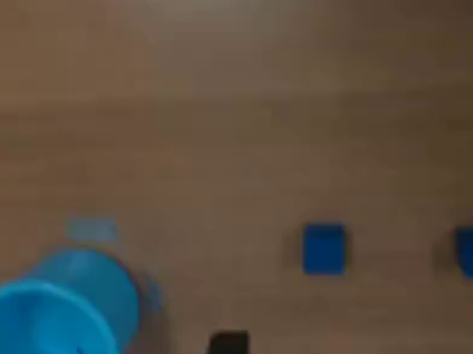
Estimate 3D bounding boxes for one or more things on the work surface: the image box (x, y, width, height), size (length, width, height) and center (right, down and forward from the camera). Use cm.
1. blue cube: [303, 224, 44, 51], [2.6, 2.4, 2.8], [5.9, 4.5, 49.1] cm

